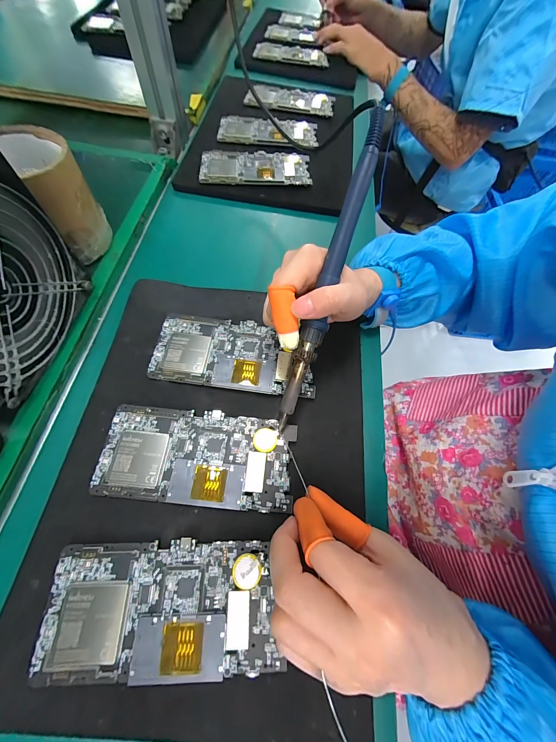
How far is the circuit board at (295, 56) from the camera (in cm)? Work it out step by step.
Opposite edges: (253, 50), (327, 60)
Actual span ~ 16.1 cm
Span in pixels = sqrt((327 - 253)**2 + (60 - 50)**2) = 75 px
Focal length ~ 280 px
Depth = focal length * actual span / span in pixels = 280 * 16.1 / 75 = 60.1 cm
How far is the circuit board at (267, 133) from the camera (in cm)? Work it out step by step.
Opposite edges: (218, 128), (316, 136)
Actual span ~ 15.8 cm
Span in pixels = sqrt((316 - 218)**2 + (136 - 128)**2) = 98 px
Depth = focal length * actual span / span in pixels = 280 * 15.8 / 98 = 45.1 cm
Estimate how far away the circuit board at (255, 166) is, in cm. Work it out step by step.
Opposite edges: (199, 167), (308, 169)
Actual span ~ 15.7 cm
Span in pixels = sqrt((308 - 199)**2 + (169 - 167)**2) = 109 px
Depth = focal length * actual span / span in pixels = 280 * 15.7 / 109 = 40.3 cm
